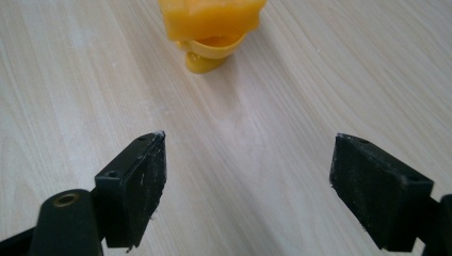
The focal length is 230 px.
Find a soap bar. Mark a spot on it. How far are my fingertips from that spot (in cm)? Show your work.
Where the fingertips would meet: at (243, 141), depth ≈ 11.2 cm
Soap bar: at (196, 18), depth ≈ 15.3 cm
Ahead = object depth - fingertip depth = 15.3 - 11.2 = 4.1 cm
Right of the fingertips ≈ -2.8 cm
Down from the fingertips ≈ -7.9 cm
Distance = √(ahead² + right² + down²) = √(4.1² + (-2.8)² + (-7.9)²) = 9.3 cm
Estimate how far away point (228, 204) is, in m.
0.19
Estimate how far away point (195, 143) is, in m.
0.20
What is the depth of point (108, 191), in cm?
6.3
